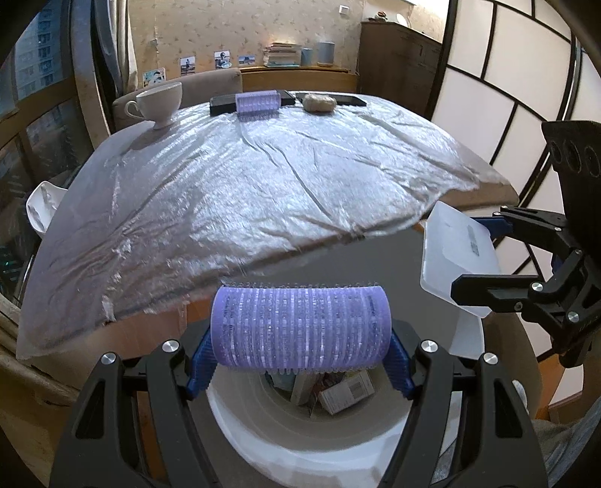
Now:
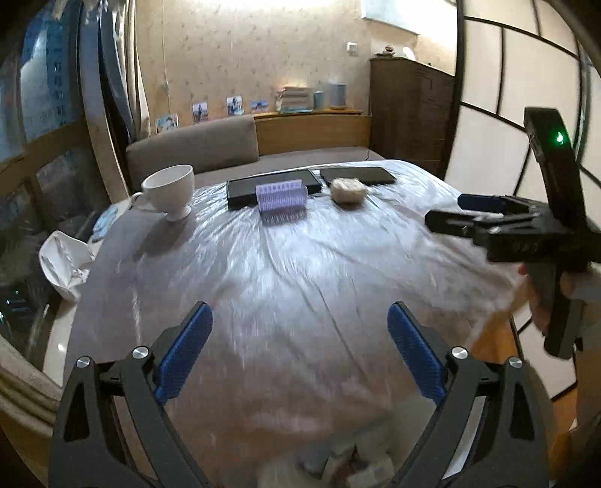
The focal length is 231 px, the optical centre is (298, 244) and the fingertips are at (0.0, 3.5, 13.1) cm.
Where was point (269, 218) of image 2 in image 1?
[245, 118]
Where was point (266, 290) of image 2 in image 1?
[235, 153]
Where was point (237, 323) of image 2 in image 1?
[206, 172]
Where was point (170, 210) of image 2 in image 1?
[157, 119]
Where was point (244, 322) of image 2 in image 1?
[212, 171]
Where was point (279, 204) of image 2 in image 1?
[255, 107]
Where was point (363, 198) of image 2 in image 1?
[332, 110]
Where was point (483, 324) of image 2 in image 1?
[442, 192]
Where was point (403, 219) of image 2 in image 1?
[368, 124]
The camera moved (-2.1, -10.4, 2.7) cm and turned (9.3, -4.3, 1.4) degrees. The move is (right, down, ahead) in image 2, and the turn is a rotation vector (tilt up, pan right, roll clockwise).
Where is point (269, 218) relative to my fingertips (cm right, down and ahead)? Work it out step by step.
In image 1: (245, 118)
Lens distortion: too large to triangulate
Depth by eye ≈ 31.6 cm
Right of the camera = (x - centre x) × depth / focal length = (269 - 298) × 31.6 / 231 = -4.0 cm
Down from the camera = (y - centre y) × depth / focal length = (218 - 244) × 31.6 / 231 = -3.6 cm
From the fingertips = (right, down, depth) - fingertips = (-4.0, -3.6, 31.6) - (0.0, 3.5, 13.1) = (-4.0, -7.1, 18.5) cm
Would closing now pinch that exact spot? no
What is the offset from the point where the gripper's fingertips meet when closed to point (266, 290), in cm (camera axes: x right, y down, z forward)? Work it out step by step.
In image 1: (235, 153)
Lens distortion: too large to triangulate
Depth by eye ≈ 22.2 cm
Right of the camera = (x - centre x) × depth / focal length = (266 - 298) × 22.2 / 231 = -3.1 cm
Down from the camera = (y - centre y) × depth / focal length = (290 - 244) × 22.2 / 231 = 4.4 cm
From the fingertips = (right, down, depth) - fingertips = (-3.1, 4.4, 22.2) - (0.0, 3.5, 13.1) = (-3.1, 0.9, 9.1) cm
Would closing now pinch that exact spot? no
